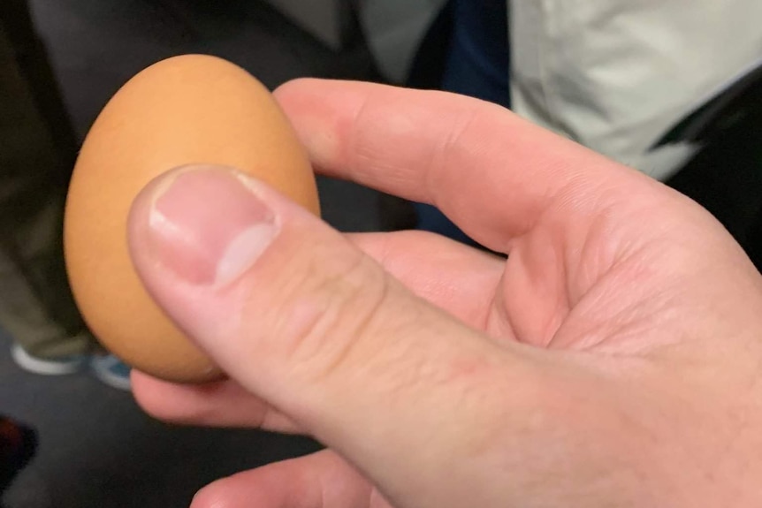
> Can I get the width of the egg at (x=144, y=153) (millimeters)? A rough figure will do. Just the number.
42
